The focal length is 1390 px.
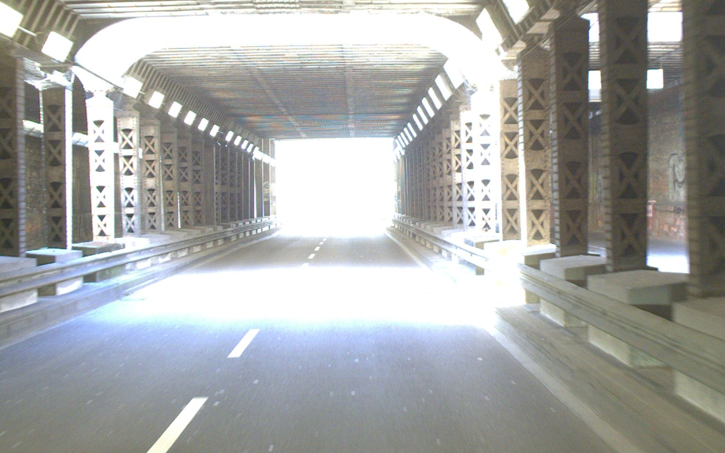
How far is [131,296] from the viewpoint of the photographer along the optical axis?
24330 mm

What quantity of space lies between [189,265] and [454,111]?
925cm

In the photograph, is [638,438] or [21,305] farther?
[21,305]

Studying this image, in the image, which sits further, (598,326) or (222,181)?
(222,181)

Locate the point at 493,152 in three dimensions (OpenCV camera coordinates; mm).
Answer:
(2651, -1483, 28142)

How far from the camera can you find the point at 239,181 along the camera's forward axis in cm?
5434

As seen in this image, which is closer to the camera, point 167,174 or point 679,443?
point 679,443

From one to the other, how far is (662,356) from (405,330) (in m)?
7.23

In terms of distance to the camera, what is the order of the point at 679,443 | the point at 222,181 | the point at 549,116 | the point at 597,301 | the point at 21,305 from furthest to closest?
the point at 222,181
the point at 549,116
the point at 21,305
the point at 597,301
the point at 679,443

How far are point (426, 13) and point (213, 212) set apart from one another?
22834 mm

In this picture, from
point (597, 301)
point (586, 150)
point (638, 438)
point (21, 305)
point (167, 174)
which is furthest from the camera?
point (167, 174)

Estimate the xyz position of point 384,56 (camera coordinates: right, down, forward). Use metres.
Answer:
(0.49, -3.77, 30.90)

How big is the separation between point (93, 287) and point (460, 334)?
28.9 ft

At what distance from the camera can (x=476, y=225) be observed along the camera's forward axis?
31.8 meters

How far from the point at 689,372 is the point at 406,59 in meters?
23.0

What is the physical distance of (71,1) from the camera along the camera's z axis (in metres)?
21.7

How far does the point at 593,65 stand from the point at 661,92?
11.5ft

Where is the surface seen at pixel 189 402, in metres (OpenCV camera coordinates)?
(-1.35, 1.36, 10.82)

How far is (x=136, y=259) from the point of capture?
27485 mm

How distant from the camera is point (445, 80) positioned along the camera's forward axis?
37083 millimetres

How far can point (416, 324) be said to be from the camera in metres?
17.9

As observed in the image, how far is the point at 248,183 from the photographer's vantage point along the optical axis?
57832 millimetres

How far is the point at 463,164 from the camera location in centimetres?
3856
